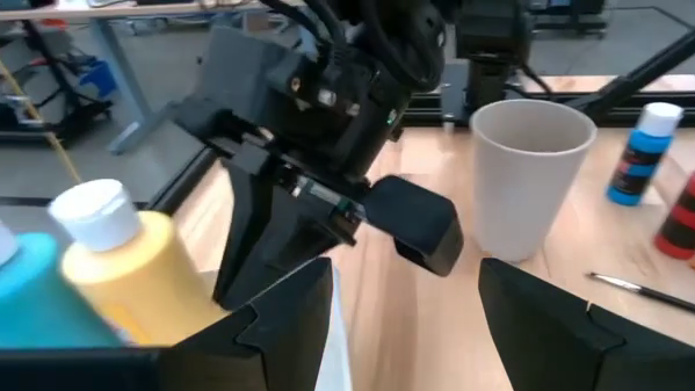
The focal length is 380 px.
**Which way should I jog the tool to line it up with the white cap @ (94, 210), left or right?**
left

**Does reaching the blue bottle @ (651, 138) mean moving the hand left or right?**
right

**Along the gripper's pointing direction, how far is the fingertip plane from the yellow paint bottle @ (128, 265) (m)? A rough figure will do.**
about 0.05 m

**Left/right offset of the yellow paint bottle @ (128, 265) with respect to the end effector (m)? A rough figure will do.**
left by 0.12 m

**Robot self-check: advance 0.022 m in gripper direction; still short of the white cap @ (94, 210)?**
yep

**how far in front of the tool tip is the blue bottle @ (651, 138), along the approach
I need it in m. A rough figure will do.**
about 0.25 m

